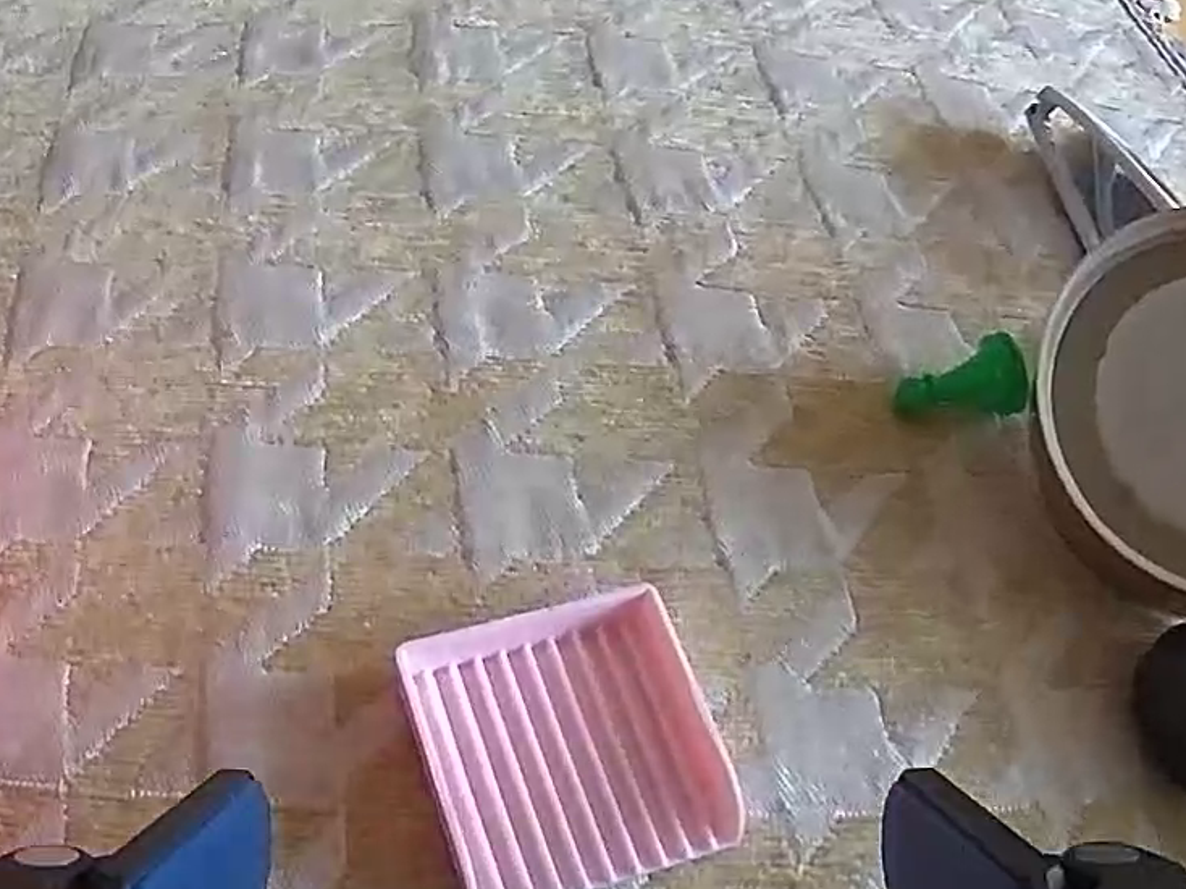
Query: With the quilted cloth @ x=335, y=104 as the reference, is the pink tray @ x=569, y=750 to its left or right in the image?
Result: Right
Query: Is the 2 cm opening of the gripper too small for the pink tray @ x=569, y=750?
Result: Yes
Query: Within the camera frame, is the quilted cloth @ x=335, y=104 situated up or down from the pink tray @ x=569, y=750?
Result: Up
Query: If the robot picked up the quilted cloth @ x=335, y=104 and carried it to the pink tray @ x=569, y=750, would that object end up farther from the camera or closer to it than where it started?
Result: Closer
